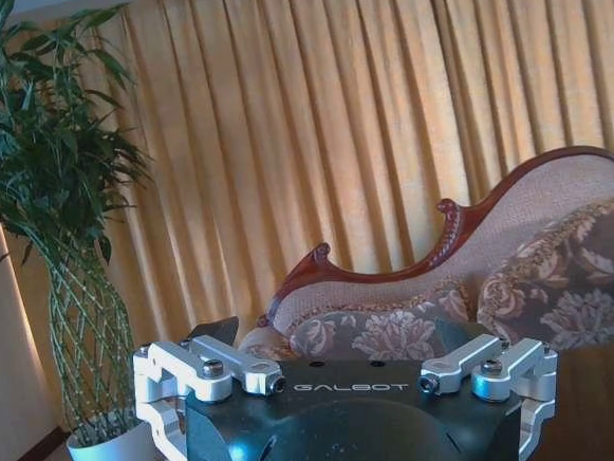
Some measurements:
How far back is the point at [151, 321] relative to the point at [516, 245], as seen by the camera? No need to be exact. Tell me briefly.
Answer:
The point at [151, 321] is 0.8 m farther back.
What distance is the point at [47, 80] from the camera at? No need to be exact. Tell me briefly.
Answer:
The point at [47, 80] sits about 1.8 m away.
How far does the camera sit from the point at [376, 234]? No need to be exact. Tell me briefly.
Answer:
Maybe 2.3 m.
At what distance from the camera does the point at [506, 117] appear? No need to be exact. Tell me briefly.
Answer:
The depth is 2.2 m.
